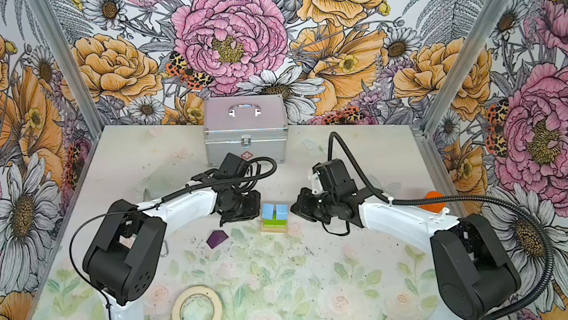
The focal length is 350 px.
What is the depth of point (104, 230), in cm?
52.0
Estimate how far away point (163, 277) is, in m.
0.891
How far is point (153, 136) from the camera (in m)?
1.189
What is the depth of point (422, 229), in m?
0.538
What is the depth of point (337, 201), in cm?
73.9
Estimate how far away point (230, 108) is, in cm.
103.2
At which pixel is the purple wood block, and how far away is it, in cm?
(218, 236), 95.1 cm
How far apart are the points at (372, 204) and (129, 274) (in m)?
0.436
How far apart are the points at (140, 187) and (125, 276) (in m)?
0.597
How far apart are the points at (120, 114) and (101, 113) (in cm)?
6.5
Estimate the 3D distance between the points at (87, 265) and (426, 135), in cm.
119.9
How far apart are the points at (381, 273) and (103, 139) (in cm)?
95.0
